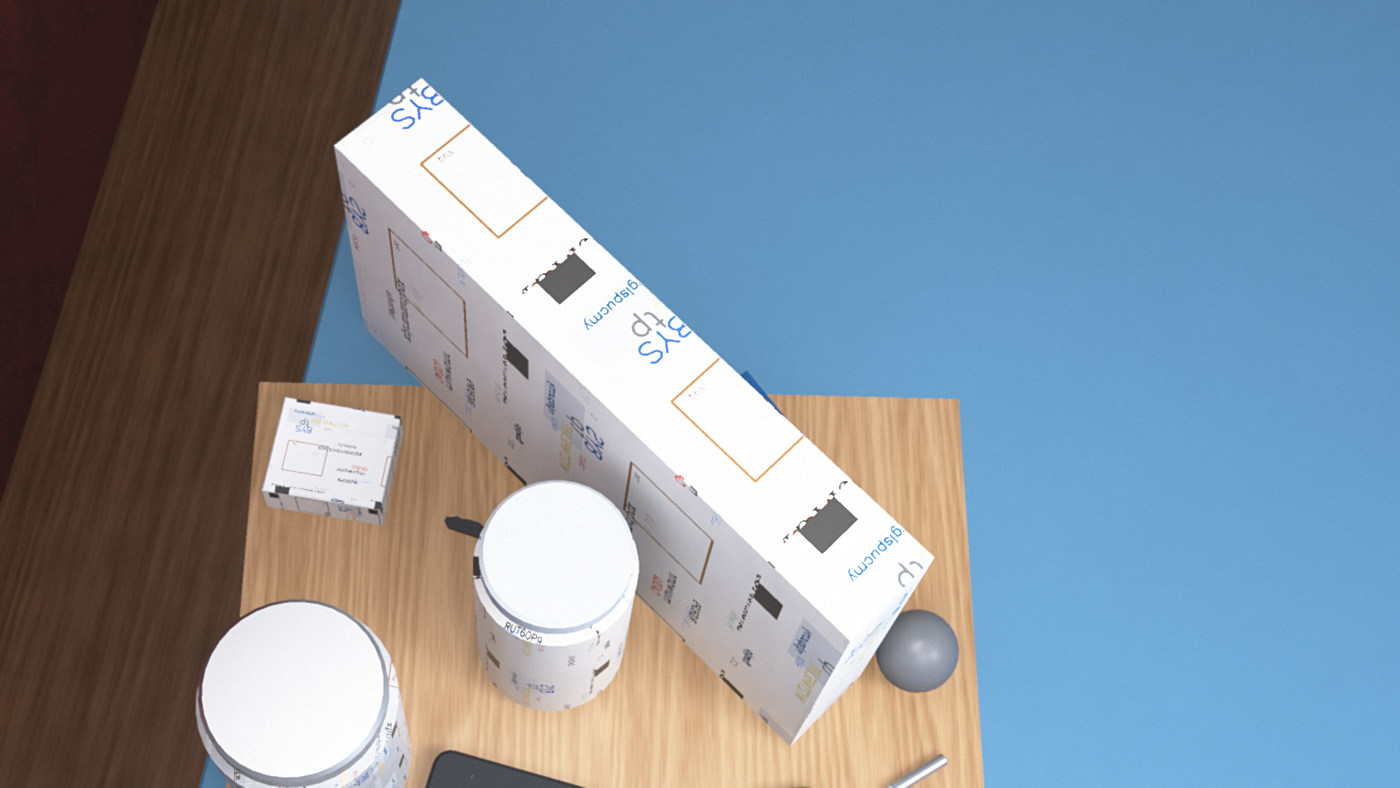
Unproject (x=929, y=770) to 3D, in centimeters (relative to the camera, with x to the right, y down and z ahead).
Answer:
(11.7, 19.2, 101.2)

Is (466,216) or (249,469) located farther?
(249,469)

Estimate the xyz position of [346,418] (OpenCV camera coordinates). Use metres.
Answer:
(-0.185, 0.013, 1.037)

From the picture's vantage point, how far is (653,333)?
0.879 metres

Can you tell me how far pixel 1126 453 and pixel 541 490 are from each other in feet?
1.202

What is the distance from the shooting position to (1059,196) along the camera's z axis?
3.798 feet

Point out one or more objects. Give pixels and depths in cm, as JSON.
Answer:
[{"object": "box", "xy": [333, 461], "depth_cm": 102.7}, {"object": "ball", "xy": [918, 651], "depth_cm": 99.9}]

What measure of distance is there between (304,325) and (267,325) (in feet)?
0.109

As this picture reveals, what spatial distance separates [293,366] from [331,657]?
0.959m

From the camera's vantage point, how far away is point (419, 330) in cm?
100.7

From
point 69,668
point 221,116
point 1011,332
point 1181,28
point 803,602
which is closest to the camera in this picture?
point 803,602

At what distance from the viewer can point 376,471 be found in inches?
40.44

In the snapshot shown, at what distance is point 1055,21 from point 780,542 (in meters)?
0.496

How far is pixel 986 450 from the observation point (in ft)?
3.579

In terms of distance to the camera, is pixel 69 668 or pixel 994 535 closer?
pixel 994 535

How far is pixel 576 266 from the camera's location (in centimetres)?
88.9

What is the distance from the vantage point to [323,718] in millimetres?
857

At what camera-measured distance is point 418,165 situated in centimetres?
90.2
